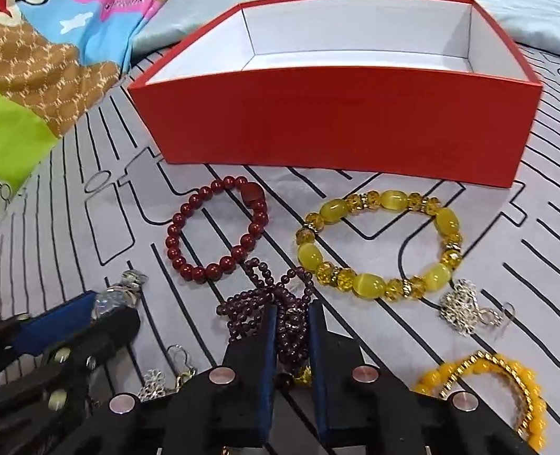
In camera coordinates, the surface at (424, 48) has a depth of 10.0 inches.
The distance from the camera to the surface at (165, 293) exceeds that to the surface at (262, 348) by 2.7 inches.
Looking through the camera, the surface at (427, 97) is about 4.9 inches away.
